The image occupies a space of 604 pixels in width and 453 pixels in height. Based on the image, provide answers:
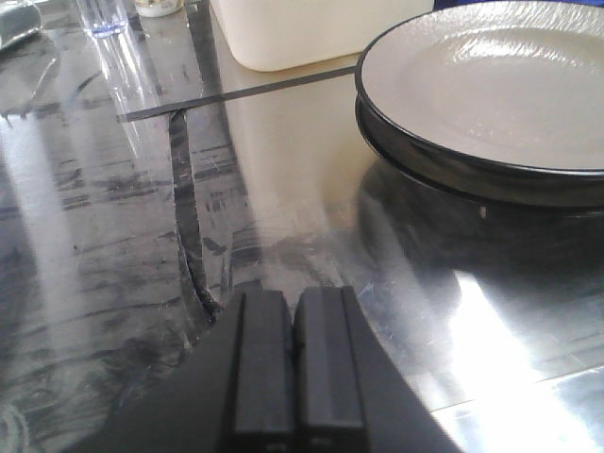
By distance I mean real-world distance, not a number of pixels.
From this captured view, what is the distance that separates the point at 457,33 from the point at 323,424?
1.200 ft

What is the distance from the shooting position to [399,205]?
32.7cm

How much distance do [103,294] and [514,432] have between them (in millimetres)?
239

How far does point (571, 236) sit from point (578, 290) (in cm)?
4.2

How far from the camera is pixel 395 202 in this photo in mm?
330

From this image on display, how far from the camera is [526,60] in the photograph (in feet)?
1.154

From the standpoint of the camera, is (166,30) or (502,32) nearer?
(502,32)

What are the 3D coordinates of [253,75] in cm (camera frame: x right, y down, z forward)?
(-4.0, -13.7, 49.2)

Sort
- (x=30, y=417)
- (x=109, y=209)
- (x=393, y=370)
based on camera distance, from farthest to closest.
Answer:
(x=109, y=209) > (x=30, y=417) > (x=393, y=370)

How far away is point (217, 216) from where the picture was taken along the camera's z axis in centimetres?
33.7

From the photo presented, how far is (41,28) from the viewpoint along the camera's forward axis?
2.180 feet

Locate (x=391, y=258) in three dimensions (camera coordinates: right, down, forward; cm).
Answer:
(6.3, 3.3, 29.2)

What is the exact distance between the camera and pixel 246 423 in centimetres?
7.0

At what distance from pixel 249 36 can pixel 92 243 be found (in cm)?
25.6

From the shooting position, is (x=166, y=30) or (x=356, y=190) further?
(x=166, y=30)

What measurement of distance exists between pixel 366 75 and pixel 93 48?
42.1 cm

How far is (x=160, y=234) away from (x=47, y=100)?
273 millimetres

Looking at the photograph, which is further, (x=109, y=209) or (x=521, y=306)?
(x=109, y=209)

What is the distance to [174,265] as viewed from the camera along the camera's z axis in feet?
1.005

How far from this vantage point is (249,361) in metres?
0.084

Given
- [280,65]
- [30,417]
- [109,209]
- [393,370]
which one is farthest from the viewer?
[280,65]

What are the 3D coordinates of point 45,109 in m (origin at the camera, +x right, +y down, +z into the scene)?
(-0.253, -0.099, 0.484)

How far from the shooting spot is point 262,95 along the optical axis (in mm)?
461
